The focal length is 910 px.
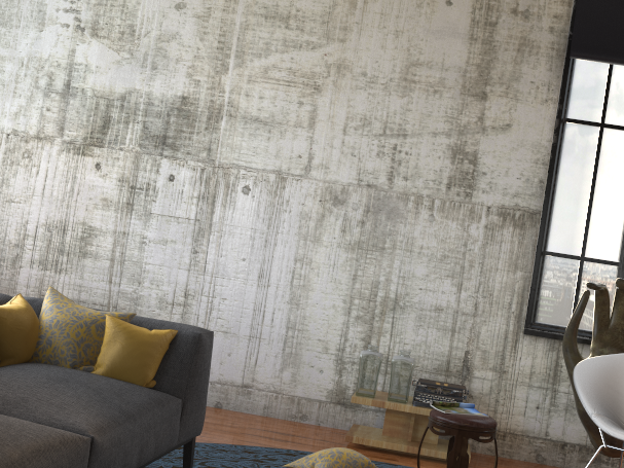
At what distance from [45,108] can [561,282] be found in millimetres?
4276

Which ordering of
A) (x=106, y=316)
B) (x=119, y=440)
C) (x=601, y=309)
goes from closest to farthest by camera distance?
(x=119, y=440)
(x=106, y=316)
(x=601, y=309)

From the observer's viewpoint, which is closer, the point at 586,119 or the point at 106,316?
the point at 106,316

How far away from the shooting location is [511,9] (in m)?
6.88

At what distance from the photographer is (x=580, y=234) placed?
6.83m

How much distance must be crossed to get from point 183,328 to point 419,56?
10.8ft

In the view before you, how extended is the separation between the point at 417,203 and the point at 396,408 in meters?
1.60

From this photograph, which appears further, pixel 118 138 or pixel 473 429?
pixel 118 138

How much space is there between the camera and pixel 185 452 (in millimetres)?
4901

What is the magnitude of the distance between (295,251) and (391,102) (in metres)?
1.37

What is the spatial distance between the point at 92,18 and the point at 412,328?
353cm

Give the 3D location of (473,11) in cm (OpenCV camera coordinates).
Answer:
(124, -171, 692)

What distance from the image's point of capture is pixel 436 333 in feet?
22.5

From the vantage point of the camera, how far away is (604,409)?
17.3ft

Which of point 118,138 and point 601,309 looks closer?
point 601,309

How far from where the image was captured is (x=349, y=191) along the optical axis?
7018 millimetres

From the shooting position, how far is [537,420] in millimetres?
6723

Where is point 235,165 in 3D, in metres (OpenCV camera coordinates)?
(-0.59, -0.54, 7.16)

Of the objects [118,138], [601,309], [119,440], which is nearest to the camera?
[119,440]

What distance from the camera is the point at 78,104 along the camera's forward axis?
291 inches

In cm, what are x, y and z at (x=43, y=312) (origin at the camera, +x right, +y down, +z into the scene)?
(-132, 39, 464)

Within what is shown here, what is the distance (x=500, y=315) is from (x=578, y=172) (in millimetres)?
1254

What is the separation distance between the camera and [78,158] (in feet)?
24.2
